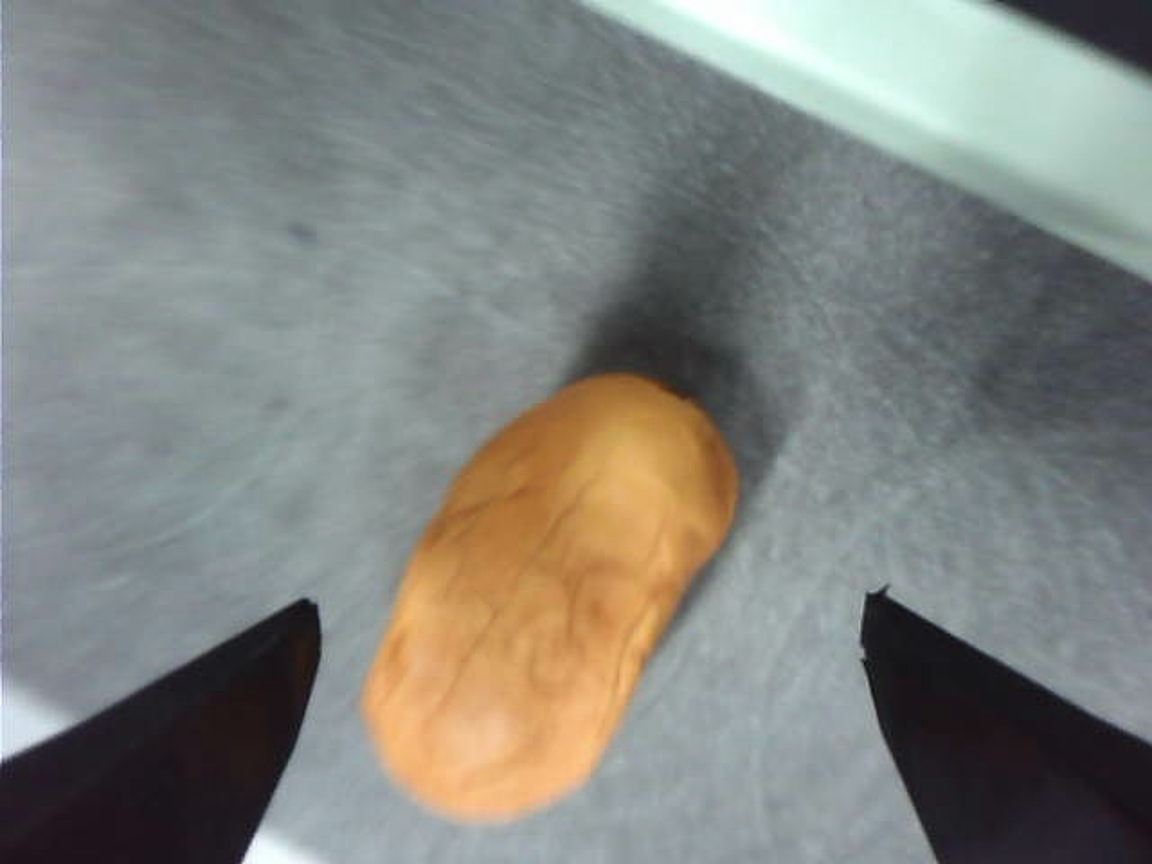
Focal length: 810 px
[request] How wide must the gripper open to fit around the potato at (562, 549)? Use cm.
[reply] approximately 4.6 cm
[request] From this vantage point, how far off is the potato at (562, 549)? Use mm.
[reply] approximately 137 mm
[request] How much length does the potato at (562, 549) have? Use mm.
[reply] approximately 86 mm
